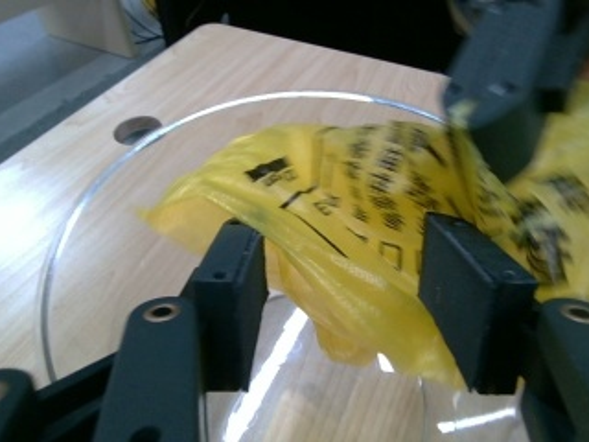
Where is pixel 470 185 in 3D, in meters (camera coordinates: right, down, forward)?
(0.043, -0.009, 0.095)

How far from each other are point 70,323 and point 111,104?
0.274 m

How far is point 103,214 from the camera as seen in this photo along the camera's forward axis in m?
0.348

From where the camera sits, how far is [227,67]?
506 millimetres

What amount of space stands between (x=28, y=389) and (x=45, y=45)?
239.0 cm

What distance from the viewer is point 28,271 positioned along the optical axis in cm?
31.2

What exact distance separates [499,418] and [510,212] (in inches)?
7.76

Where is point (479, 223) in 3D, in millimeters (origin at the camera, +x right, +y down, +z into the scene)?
(46, 1, 97)

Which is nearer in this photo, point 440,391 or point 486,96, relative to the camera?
point 486,96

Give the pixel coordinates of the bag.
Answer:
(352, 194)

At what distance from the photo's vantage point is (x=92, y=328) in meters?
0.279

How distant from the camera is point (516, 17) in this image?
90 millimetres

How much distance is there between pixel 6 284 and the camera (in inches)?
11.99

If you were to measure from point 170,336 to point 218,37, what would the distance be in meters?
0.571

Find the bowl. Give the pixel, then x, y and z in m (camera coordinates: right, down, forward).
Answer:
(85,194), at (-0.187, -0.024, 0.364)

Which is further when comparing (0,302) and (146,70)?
(146,70)

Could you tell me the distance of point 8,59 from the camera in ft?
6.115

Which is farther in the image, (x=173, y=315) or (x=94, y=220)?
(x=94, y=220)

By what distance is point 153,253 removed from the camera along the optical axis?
32.0 centimetres
